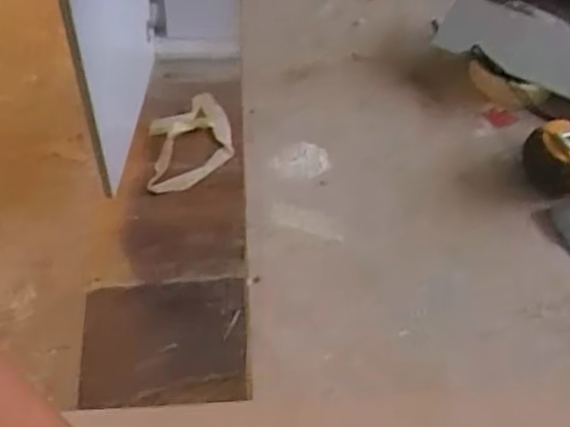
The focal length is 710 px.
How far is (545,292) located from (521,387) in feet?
0.290

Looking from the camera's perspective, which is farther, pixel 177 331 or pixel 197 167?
pixel 197 167

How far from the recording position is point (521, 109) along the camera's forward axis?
711 millimetres

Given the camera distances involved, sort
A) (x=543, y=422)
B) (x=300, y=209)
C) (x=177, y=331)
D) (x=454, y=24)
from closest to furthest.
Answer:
(x=543, y=422), (x=300, y=209), (x=454, y=24), (x=177, y=331)

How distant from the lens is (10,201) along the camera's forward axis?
1.720 metres

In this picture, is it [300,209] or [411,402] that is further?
[300,209]

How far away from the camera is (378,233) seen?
625 millimetres

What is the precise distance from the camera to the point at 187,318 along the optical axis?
4.827 feet

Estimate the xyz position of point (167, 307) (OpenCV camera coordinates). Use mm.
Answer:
(-244, 195, 1478)

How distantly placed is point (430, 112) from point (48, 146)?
50.13 inches

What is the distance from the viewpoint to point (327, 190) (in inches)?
25.66

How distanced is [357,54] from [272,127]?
0.149 meters

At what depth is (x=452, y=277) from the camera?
23.57 inches

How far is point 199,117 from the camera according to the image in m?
1.776

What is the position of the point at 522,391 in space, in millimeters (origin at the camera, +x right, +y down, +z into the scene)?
(177, 133, 529)

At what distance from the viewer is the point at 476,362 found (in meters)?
0.545

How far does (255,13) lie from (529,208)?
0.380 m

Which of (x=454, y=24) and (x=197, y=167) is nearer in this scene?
(x=454, y=24)

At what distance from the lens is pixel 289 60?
0.747 metres

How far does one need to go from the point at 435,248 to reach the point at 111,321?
1024 millimetres

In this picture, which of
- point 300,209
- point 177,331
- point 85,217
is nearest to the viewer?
point 300,209

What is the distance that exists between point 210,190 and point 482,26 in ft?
3.184

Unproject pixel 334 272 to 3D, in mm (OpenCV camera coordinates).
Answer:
(42, 50, 598)
